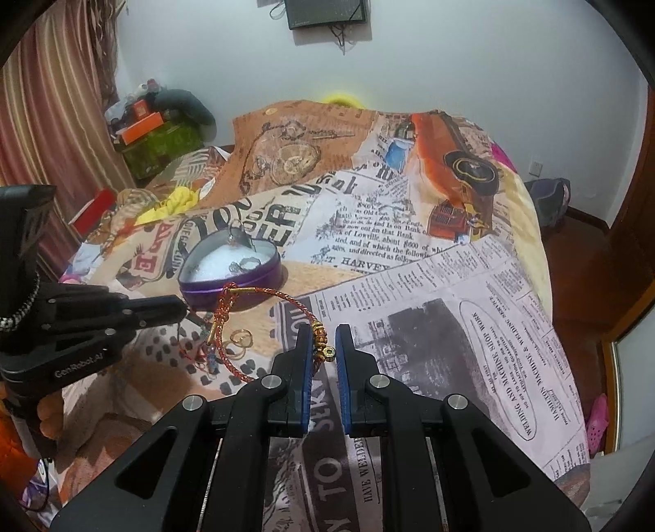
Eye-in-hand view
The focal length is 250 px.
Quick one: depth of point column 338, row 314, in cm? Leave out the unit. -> 21
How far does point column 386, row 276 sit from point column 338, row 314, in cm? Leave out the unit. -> 6
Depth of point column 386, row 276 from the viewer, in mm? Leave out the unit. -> 236
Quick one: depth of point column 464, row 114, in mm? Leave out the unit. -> 1005
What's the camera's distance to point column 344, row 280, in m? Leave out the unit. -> 0.24
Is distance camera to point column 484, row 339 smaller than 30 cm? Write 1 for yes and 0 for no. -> 1
